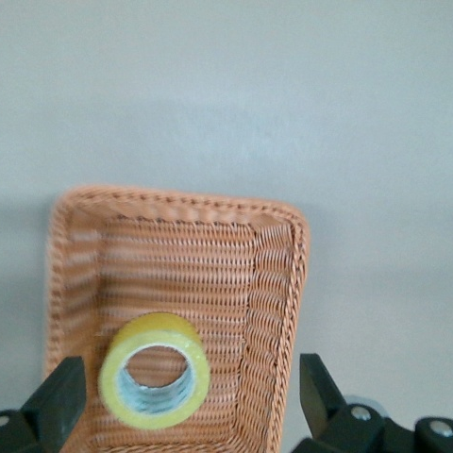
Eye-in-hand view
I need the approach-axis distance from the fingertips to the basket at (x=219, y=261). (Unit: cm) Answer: 24.3
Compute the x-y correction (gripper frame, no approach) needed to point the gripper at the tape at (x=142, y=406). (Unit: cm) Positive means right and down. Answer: [-6.7, 15.5]
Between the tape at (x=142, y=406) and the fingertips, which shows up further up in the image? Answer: The fingertips
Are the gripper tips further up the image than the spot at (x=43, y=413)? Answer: Yes
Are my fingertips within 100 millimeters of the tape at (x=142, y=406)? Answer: No
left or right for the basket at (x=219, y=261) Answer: right
